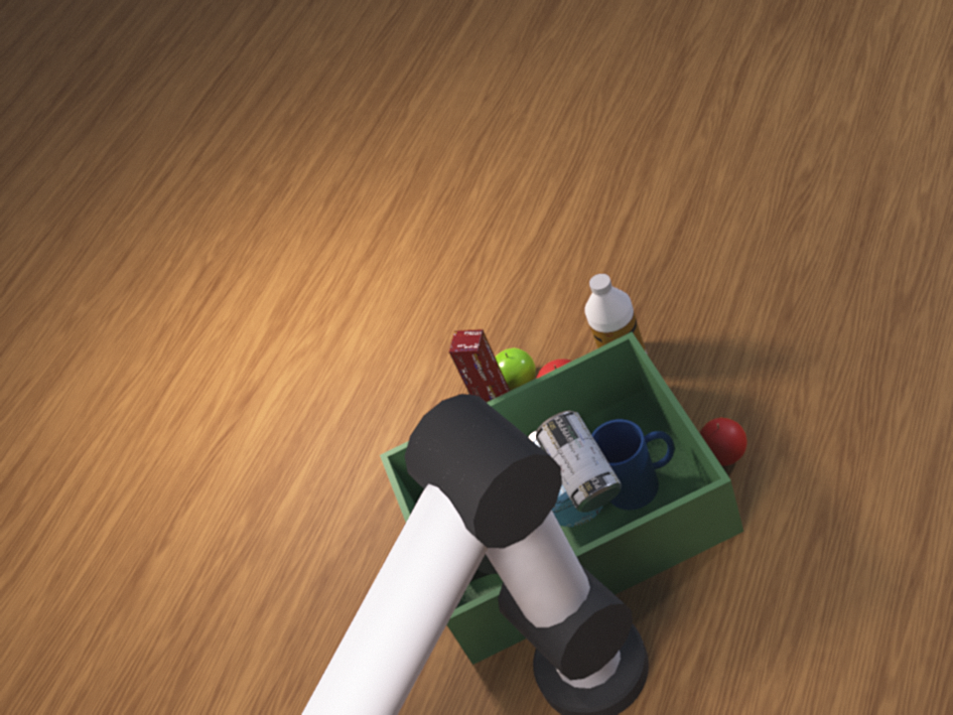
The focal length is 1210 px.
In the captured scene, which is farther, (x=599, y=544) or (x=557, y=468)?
(x=599, y=544)

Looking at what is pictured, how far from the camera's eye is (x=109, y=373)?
220.6cm

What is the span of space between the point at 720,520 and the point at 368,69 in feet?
4.71

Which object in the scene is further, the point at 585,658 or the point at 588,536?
the point at 588,536

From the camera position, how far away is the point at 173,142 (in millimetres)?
2650

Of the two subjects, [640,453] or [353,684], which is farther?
[640,453]

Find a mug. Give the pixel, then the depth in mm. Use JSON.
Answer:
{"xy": [634, 469], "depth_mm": 1613}

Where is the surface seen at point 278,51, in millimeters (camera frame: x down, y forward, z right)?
(-700, 2767, -452)

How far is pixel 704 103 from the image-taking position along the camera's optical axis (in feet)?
7.20

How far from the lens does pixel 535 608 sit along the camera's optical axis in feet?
4.41

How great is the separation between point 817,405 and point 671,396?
0.23 m

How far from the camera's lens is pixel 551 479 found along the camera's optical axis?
118.8 cm

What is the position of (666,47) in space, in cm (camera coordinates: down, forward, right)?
(-59.9, 233.9, 36.7)

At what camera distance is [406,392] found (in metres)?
1.95

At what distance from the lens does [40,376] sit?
7.419 feet

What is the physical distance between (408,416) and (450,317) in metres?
0.21

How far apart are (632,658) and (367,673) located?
1.478ft

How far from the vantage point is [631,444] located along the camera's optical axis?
1.68 m
